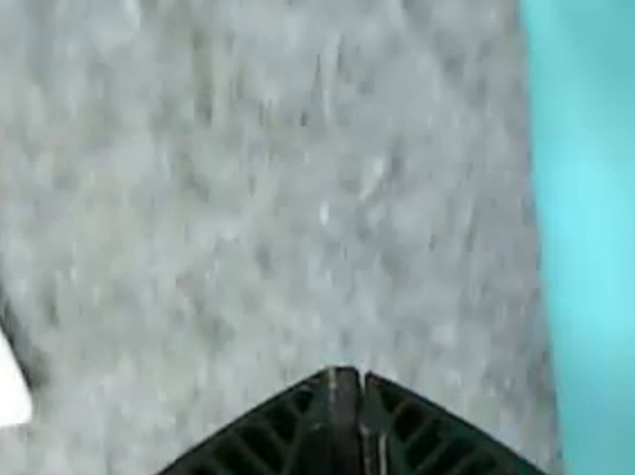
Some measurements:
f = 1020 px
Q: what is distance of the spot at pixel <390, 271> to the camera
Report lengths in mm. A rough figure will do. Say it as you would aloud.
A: One hundred ninety-one millimetres.
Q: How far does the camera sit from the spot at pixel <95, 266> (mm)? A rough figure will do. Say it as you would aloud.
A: One hundred ninety-five millimetres.
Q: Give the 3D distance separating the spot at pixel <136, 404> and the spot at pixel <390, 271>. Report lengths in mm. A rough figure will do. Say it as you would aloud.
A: Fifty-eight millimetres.
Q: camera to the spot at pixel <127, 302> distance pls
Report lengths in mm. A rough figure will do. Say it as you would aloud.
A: One hundred ninety-seven millimetres.
